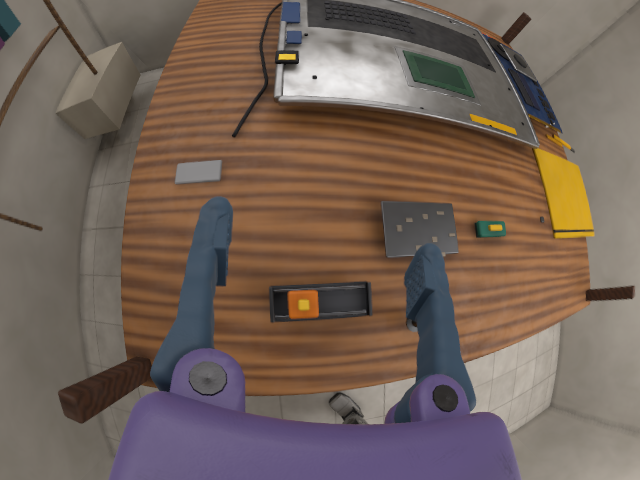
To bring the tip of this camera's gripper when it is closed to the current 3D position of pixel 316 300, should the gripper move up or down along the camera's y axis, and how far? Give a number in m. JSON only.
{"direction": "down", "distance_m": 0.120}

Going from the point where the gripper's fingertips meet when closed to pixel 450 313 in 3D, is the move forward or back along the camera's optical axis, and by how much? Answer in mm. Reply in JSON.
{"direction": "back", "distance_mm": 43}

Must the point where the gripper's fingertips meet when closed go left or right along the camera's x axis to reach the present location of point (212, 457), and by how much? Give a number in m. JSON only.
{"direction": "left", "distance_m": 0.020}

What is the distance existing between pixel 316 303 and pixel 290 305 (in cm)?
5.2

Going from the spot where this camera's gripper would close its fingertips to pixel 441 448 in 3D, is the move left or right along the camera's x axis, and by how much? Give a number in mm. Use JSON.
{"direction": "right", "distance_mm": 21}

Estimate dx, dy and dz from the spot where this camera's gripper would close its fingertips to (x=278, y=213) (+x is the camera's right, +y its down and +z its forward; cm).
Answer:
(-10.3, -6.5, 46.2)

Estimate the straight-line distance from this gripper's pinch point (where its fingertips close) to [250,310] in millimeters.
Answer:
475

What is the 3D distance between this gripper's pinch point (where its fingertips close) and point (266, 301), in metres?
0.464

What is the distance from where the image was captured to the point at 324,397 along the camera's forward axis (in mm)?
1211

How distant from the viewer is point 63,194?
94.9 cm

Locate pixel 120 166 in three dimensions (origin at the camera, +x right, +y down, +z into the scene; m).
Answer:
(-1.341, -0.494, 1.265)

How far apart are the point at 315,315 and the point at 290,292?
68 mm

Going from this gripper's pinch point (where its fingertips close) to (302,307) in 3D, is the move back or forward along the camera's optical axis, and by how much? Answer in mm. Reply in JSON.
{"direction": "forward", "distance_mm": 336}

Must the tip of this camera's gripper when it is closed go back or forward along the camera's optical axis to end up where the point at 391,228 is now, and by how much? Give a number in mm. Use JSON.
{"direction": "forward", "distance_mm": 450}

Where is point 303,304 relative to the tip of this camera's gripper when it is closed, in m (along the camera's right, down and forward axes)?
(-0.035, 0.124, 0.338)

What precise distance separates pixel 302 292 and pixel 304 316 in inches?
1.91

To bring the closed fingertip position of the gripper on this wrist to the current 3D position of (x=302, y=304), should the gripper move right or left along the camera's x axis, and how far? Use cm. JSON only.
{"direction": "left", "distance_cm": 3.7}

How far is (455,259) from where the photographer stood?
2.104 feet

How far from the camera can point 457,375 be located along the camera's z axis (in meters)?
0.066

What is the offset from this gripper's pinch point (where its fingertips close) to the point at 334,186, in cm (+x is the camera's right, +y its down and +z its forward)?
(3.4, -13.7, 49.2)
